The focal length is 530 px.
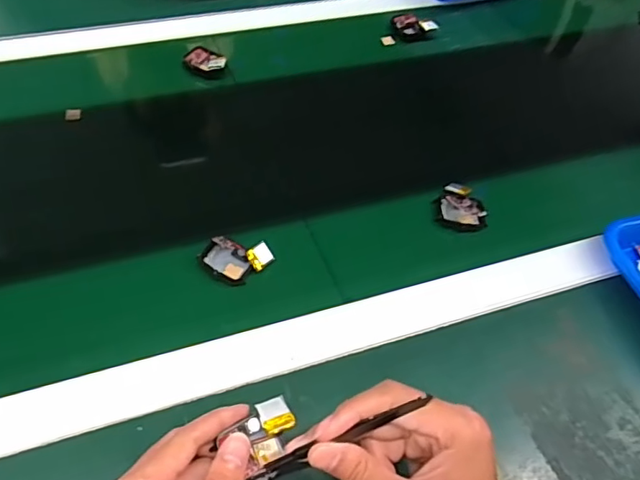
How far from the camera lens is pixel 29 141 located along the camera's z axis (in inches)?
29.52

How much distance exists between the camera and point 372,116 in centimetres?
81.4

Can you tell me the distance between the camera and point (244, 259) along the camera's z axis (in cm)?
45.6

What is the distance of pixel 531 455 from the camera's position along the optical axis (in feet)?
1.346

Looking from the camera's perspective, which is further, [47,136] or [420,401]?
[47,136]

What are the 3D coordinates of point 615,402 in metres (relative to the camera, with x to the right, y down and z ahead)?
(0.223, 0.125, 0.449)

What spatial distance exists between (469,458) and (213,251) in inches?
10.12

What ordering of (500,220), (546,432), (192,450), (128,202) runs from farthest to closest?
(128,202) → (500,220) → (546,432) → (192,450)

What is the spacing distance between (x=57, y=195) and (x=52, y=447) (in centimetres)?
57.0

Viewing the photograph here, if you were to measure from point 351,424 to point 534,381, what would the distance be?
0.204m

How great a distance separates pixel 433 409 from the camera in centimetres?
31.0

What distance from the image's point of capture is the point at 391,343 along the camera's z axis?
1.430ft

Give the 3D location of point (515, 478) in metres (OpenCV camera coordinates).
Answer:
(0.134, 0.168, 0.400)

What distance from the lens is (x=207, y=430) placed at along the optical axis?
1.026ft

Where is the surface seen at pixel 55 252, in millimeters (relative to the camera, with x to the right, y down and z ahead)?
(-449, 21, 834)

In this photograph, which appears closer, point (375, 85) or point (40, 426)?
point (40, 426)

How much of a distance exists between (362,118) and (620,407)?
1.692 ft

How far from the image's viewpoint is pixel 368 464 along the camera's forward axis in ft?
1.007

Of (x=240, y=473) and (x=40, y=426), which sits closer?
(x=240, y=473)

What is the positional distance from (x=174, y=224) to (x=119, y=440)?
2.000 feet

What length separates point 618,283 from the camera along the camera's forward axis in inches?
20.39

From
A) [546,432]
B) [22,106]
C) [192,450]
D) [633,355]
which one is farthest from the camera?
[22,106]

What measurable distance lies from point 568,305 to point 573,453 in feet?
0.404
